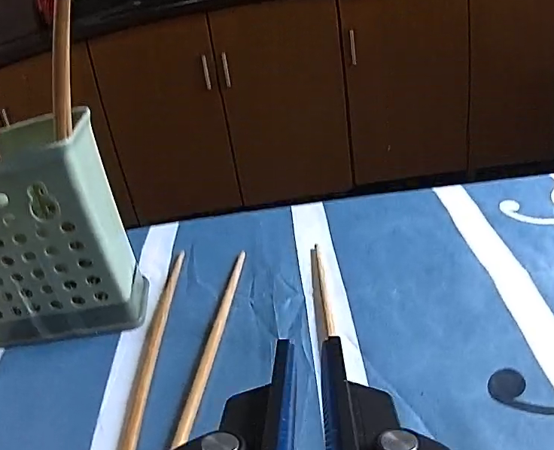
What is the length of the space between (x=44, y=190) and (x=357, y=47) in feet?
4.125

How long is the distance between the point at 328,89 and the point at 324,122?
0.360 ft

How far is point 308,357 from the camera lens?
0.271 metres

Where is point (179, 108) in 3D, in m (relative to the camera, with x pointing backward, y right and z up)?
(-1.406, -0.307, 0.363)

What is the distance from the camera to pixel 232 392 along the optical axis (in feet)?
0.842

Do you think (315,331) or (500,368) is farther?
(315,331)

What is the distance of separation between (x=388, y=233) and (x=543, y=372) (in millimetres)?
173

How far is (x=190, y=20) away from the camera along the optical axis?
1263mm

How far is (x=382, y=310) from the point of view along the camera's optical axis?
29.7 centimetres

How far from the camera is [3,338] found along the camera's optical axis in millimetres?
311

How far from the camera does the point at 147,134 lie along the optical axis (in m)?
1.446

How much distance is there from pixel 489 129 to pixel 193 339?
1488 mm

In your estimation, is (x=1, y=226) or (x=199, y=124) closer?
(x=1, y=226)

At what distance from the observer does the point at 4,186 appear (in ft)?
0.792

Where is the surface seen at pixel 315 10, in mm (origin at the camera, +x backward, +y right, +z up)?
(-1264, 106, 633)

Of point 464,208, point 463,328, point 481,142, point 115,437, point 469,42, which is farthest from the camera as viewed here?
point 481,142

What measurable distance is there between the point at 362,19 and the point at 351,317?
3.980 feet

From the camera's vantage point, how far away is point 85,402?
0.860ft

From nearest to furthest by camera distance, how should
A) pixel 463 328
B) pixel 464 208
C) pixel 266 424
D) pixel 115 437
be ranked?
pixel 266 424
pixel 115 437
pixel 463 328
pixel 464 208

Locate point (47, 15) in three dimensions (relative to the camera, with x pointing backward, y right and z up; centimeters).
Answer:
(-162.8, -96.6, 87.0)

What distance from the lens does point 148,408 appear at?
254 millimetres

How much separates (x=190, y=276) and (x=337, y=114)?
3.888 feet

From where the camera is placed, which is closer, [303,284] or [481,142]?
[303,284]
